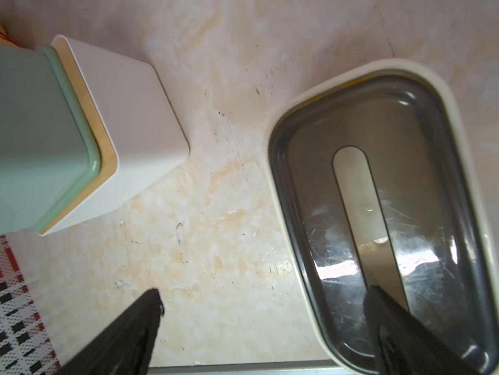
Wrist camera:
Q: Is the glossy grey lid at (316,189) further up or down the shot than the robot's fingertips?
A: up
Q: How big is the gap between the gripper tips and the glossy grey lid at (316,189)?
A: 0.088 meters
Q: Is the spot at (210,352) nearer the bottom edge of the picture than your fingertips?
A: yes
